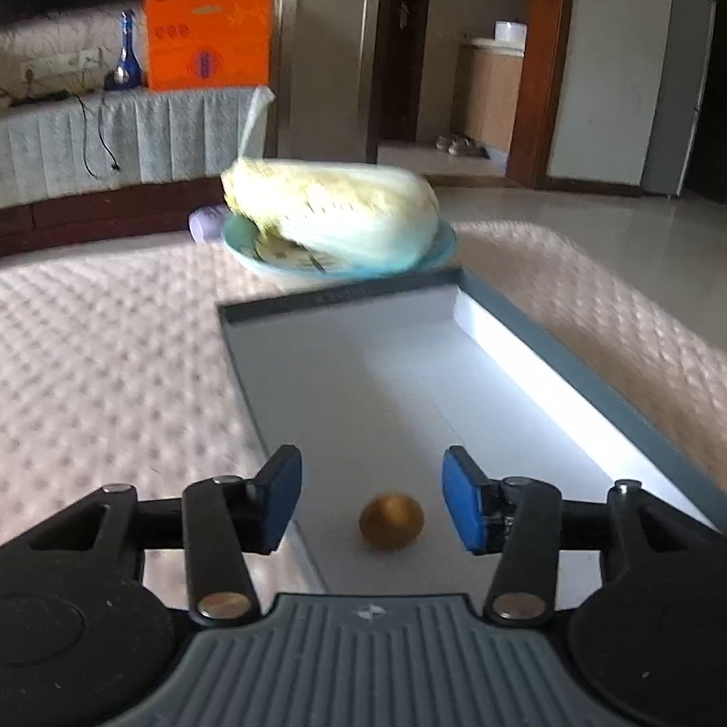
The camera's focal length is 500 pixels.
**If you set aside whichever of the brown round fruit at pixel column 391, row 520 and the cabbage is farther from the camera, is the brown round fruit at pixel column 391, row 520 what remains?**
yes

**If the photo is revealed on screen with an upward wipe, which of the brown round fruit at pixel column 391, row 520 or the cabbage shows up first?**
the brown round fruit

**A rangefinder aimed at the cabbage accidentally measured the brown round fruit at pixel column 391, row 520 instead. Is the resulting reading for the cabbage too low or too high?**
too low

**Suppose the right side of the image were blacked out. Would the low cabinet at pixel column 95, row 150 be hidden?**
no

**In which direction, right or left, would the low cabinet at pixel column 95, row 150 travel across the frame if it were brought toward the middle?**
right

